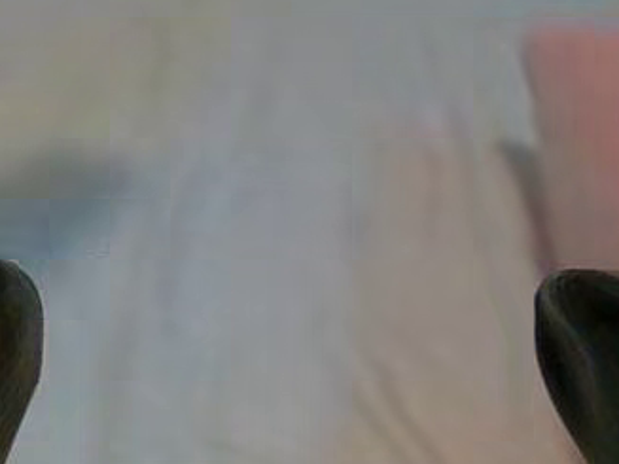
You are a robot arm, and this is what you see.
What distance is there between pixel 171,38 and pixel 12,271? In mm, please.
My estimate is 525 millimetres.

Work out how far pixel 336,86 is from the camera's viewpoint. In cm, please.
Roughly 54.9 centimetres from the viewpoint.

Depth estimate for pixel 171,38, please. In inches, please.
Roughly 23.3 inches.

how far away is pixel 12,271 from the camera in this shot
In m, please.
0.096 metres from the camera.

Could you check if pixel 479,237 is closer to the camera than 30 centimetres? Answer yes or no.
No.

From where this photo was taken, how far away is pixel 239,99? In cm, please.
Roughly 51.8 centimetres from the viewpoint.

